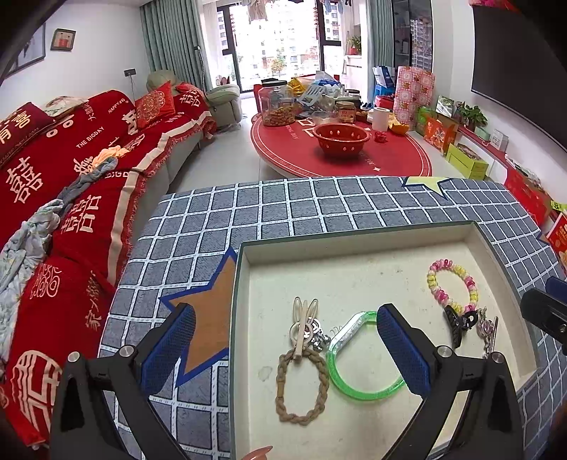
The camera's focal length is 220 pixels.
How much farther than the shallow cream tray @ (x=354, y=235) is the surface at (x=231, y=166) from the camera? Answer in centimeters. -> 135.8 centimetres
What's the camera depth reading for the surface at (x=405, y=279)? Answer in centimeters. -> 20.1 centimetres
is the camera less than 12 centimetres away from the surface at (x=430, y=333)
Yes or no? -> no
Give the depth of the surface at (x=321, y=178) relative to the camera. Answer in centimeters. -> 33.6 centimetres
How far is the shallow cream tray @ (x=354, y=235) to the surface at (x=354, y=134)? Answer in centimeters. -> 58.8 centimetres
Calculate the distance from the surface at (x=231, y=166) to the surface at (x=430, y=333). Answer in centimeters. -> 165.3 centimetres
